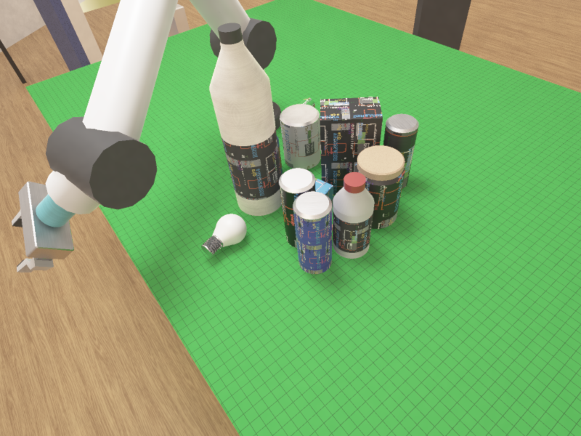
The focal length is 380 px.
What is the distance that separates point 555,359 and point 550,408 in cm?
6.5

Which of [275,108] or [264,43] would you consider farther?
[275,108]

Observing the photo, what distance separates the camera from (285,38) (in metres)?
1.22

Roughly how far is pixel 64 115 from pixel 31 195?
0.57 metres

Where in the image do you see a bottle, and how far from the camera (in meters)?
[352,217], 0.546 meters

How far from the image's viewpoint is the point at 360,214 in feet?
1.78

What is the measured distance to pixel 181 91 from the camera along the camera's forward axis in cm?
103.2

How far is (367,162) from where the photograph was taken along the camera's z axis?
22.94 inches

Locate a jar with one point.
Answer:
(383,182)

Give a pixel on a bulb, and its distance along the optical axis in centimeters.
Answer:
(225,234), 61.9 centimeters

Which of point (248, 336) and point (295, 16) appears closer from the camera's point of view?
point (248, 336)

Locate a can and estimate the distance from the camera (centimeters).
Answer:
(314,232), 52.2 centimeters

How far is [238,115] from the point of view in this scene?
54.4 cm

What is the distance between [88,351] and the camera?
1.48 m

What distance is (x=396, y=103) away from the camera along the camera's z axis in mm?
913

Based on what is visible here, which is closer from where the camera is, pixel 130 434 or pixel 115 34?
pixel 115 34

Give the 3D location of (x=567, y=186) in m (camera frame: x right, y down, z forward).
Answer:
(0.495, -0.056, 0.687)

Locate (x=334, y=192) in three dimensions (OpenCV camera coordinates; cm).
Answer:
(8.2, -4.7, 71.3)

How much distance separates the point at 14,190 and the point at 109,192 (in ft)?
7.24

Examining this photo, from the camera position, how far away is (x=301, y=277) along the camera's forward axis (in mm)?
599

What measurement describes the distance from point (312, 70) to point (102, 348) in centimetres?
127.7
